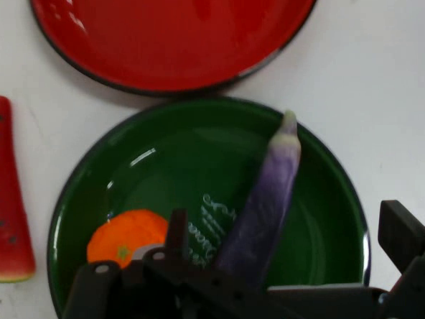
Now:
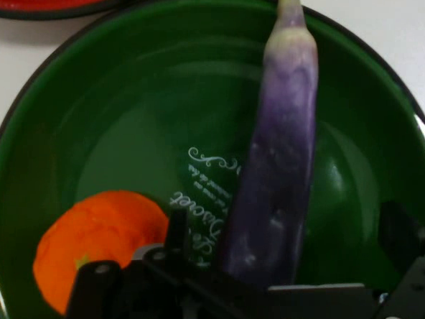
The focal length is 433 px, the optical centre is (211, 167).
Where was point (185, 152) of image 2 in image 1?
[201, 197]
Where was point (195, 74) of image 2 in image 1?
[220, 147]
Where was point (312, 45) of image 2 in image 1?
[298, 147]
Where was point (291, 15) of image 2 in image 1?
[289, 127]
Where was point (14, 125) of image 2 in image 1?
[97, 153]
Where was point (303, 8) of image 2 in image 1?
[297, 124]
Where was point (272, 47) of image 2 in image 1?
[273, 143]
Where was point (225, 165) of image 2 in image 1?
[226, 211]
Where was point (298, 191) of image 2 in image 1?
[271, 236]
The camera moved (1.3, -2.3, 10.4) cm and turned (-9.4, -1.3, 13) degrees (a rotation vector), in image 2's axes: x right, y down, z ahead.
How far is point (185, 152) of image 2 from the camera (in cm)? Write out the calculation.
Match in image 1: (201, 197)
Lens distortion: small
Without the rotation = (201, 197) rotated by (9.4, 1.3, -13) degrees = (210, 127)
Parallax in x = 210 - 185 = 25 px
Pixels from centre = 210 - 211 = -1 px
Depth = (focal length · move right - pixels from centre · move ahead) / parallax = (433 · 1.3 - (-1) · 10.4) / 25 = (562.9 - (-10.4)) / 25 = 573.3 / 25 = 22.9 cm
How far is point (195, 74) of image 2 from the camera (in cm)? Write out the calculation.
Match in image 1: (220, 147)
Lens distortion: small
Without the rotation = (220, 147) rotated by (9.4, 1.3, -13) degrees = (217, 73)
Parallax in x = 217 - 195 = 22 px
Pixels from centre = 217 - 211 = 6 px
Depth = (focal length · move right - pixels from centre · move ahead) / parallax = (433 · 1.3 - 6 · 10.4) / 22 = (562.9 - 62.4) / 22 = 500.5 / 22 = 22.8 cm
